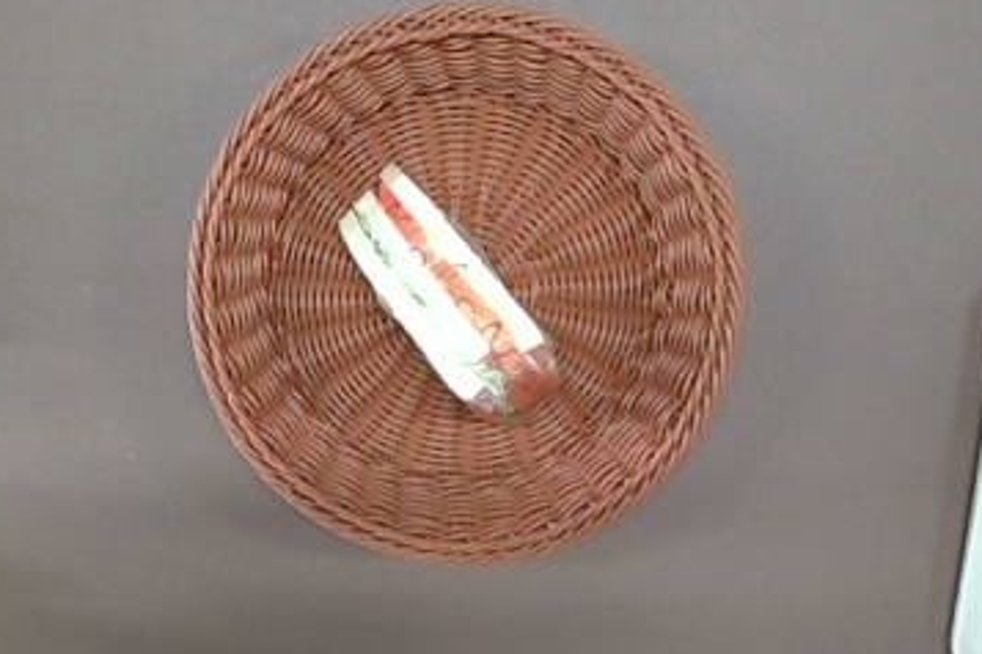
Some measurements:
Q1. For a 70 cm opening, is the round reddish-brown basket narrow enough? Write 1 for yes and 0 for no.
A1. 1

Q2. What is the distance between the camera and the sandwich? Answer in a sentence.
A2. The sandwich has a depth from the camera of 52.2 cm.

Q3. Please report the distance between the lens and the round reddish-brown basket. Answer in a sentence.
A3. The range from the camera to the round reddish-brown basket is 60.0 cm.

